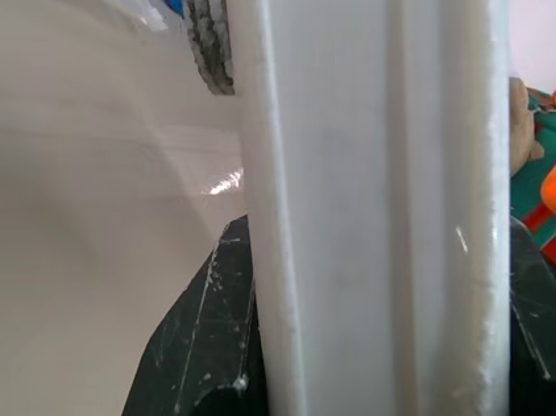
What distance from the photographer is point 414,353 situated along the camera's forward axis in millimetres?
57

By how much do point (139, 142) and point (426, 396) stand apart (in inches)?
12.91

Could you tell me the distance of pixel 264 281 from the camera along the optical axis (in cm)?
6.0

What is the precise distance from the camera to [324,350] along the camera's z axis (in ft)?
0.191

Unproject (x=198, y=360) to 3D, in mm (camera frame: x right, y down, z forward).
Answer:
(-9, 17, 59)

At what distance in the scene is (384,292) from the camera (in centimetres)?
5.7

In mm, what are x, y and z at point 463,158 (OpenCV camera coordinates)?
(20, -5, 56)

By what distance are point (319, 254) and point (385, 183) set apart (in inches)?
0.43

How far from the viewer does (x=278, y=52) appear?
0.059 metres

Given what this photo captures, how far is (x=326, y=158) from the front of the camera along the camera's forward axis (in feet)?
0.192

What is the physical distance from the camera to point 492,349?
5.5cm

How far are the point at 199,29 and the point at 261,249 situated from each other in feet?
0.099

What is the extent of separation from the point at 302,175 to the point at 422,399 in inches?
1.11

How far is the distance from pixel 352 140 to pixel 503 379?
0.102 feet

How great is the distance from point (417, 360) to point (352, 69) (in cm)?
3.3

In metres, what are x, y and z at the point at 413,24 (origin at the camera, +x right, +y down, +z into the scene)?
(0.015, -0.021, 0.057)

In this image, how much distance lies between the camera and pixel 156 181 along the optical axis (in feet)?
1.141

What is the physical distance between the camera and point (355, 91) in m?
0.058
